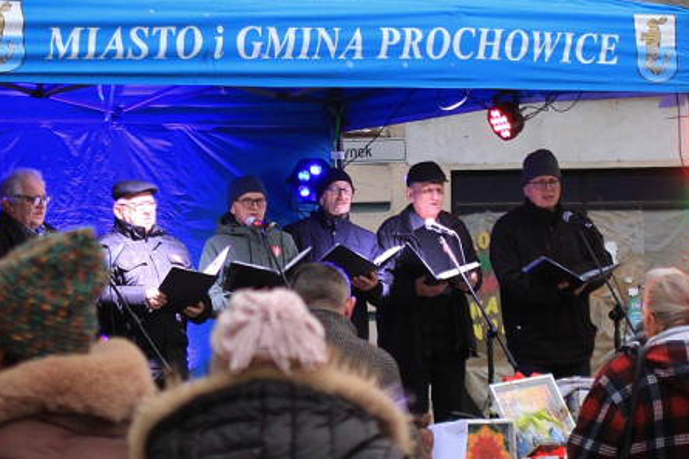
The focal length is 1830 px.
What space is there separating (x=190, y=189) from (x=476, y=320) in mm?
2893

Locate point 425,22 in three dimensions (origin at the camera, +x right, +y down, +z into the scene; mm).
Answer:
(390, -996, 8795)

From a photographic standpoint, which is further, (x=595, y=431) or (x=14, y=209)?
(x=14, y=209)

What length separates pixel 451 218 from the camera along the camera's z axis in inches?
429

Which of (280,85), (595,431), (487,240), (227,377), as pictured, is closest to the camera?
(227,377)

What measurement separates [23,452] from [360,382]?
2.32 feet

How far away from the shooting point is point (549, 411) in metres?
8.48

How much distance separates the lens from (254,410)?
11.3 feet

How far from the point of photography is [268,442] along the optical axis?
341 centimetres

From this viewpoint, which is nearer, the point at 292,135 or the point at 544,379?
the point at 544,379

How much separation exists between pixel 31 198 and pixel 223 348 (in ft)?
21.6

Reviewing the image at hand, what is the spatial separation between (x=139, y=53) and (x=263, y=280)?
160 centimetres

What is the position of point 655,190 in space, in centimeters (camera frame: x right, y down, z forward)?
(251, -31, 1482)

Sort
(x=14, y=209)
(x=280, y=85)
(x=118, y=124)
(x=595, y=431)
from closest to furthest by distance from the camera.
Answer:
1. (x=595, y=431)
2. (x=280, y=85)
3. (x=14, y=209)
4. (x=118, y=124)

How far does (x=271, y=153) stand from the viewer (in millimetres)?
12352

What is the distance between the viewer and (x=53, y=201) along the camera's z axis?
1169 centimetres

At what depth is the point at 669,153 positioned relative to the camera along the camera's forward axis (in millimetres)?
14616

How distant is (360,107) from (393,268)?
6.89ft

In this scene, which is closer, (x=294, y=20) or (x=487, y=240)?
(x=294, y=20)

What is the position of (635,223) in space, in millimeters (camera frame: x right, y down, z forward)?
(2338, -50, 14763)

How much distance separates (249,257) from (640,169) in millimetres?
5098

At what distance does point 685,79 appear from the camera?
959 centimetres

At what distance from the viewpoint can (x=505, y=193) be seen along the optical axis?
14.6 meters
